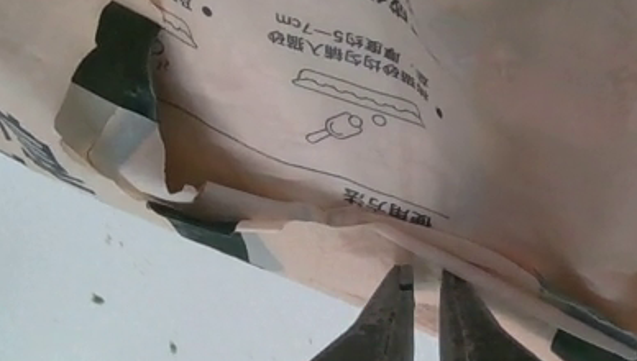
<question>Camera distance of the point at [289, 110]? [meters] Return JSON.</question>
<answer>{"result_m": 0.140}</answer>
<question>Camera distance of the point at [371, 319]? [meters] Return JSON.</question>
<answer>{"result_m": 0.111}</answer>
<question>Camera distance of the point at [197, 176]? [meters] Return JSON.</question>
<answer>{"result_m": 0.161}</answer>
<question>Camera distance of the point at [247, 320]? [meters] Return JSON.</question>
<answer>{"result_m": 0.200}</answer>
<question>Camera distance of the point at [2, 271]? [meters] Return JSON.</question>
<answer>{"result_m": 0.256}</answer>
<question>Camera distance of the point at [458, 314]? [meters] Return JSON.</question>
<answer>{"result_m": 0.111}</answer>
